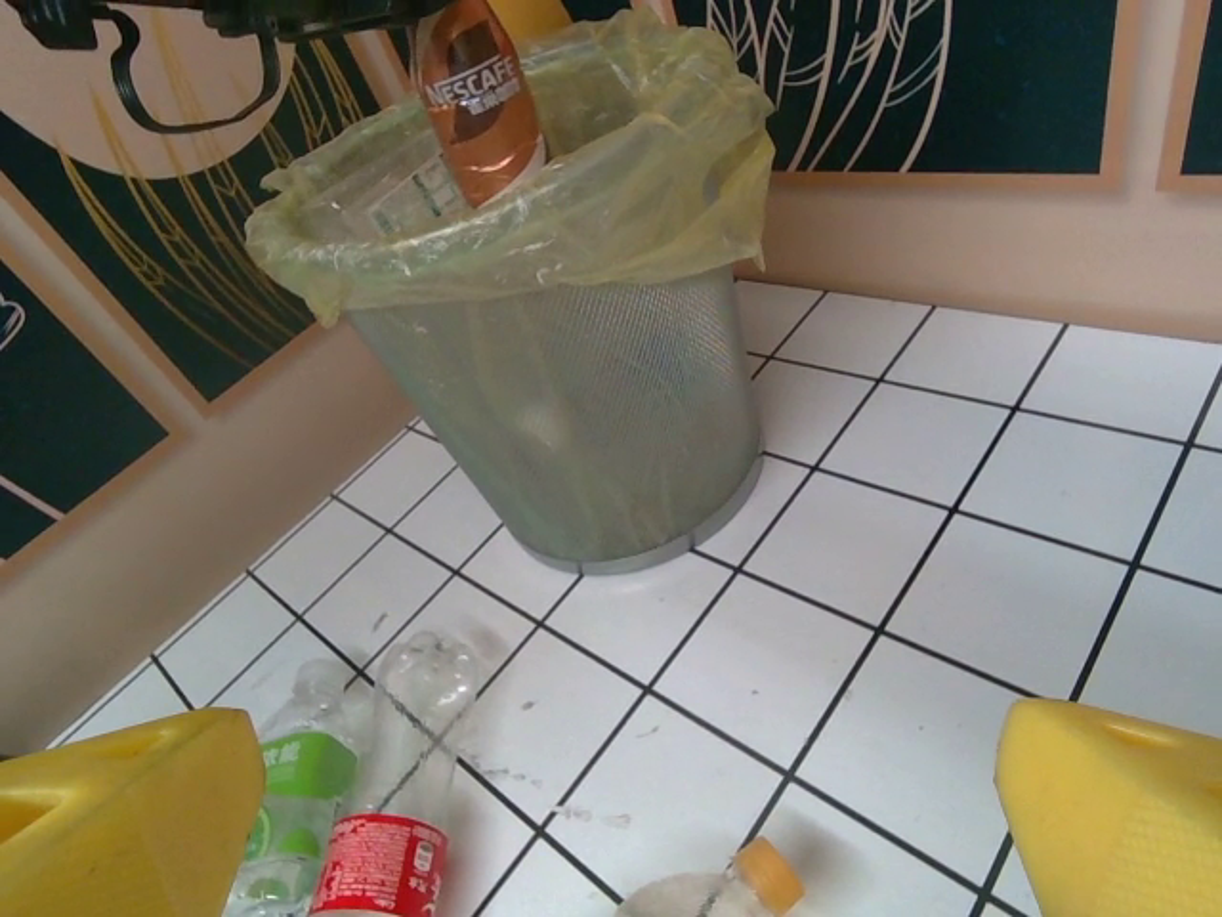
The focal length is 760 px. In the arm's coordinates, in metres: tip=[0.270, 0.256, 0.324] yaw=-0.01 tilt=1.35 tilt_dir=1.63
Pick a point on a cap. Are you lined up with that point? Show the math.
Cap: pixel (766, 870)
Where the gripper would land, going straight down: below the image
Error right in the image ≈ -0.023 m
Error up in the image ≈ 0.089 m
Image right, in the arm's axes = (cos(yaw), sin(yaw)) = (cos(-0.01), sin(-0.01)) = (1.000, -0.010)
Image up, in the arm's axes = (-sin(yaw), cos(yaw)) = (0.010, 1.000)
Move = error right * image right + error up * image up = -0.023 * (1.000, -0.010) + 0.089 * (0.010, 1.000) = (-0.022, 0.089) m
Goal = tip + move = (0.270, 0.256) + (-0.022, 0.089) = (0.248, 0.345) m
Length of the move = sqrt((-0.022)^2 + 0.089^2) = 0.092 m
Lined up (within 0.02 m)? 0.092 >= 0.02, so no
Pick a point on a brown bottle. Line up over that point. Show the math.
Brown bottle: pixel (468, 77)
Where the gripper would land, going straight down: below the image
Error right in the image ≈ -0.063 m
Error up in the image ≈ 0.332 m
Image right, in the arm's axes = (cos(yaw), sin(yaw)) = (cos(-0.01), sin(-0.01)) = (1.000, -0.010)
Image up, in the arm's axes = (-sin(yaw), cos(yaw)) = (0.010, 1.000)
Move = error right * image right + error up * image up = -0.063 * (1.000, -0.010) + 0.332 * (0.010, 1.000) = (-0.060, 0.333) m
Goal = tip + move = (0.270, 0.256) + (-0.060, 0.333) = (0.210, 0.589) m
Length of the move = sqrt((-0.060)^2 + 0.333^2) = 0.338 m
Lined up to begin with (within 0.02 m)? 0.338 >= 0.02, so no
